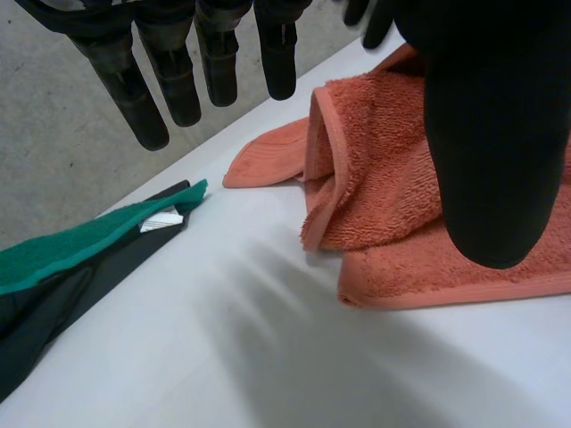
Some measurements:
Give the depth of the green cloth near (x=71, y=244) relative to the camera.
Around 37cm.
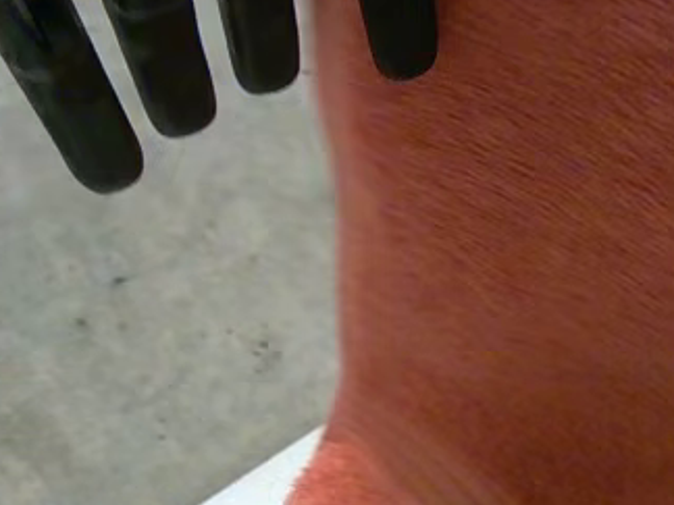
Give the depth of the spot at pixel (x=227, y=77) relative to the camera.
Around 66cm.
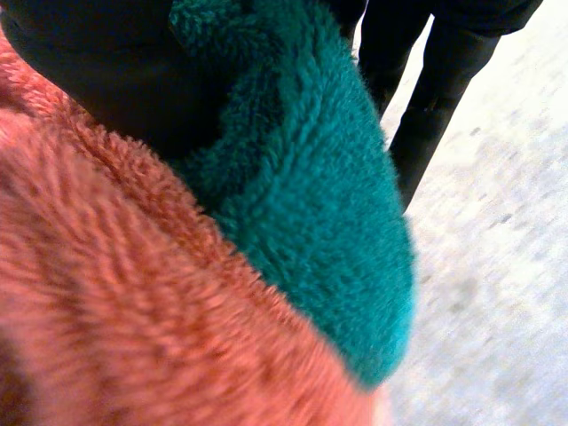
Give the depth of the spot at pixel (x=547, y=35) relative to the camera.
Around 52cm.
